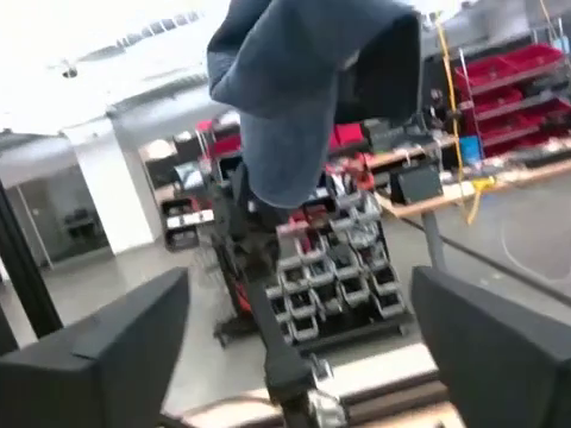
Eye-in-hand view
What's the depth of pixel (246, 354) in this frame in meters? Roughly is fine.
2.7 meters.

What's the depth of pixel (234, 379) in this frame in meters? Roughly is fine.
2.4 meters.

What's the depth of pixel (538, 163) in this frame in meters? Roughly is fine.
2.3 meters.

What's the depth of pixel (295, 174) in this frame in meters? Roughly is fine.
0.3 meters.

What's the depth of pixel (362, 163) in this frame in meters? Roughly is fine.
2.3 meters.

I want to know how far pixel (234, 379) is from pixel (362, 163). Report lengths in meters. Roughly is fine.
1.6 meters.

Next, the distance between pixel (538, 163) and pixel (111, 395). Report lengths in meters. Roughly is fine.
2.8 meters.

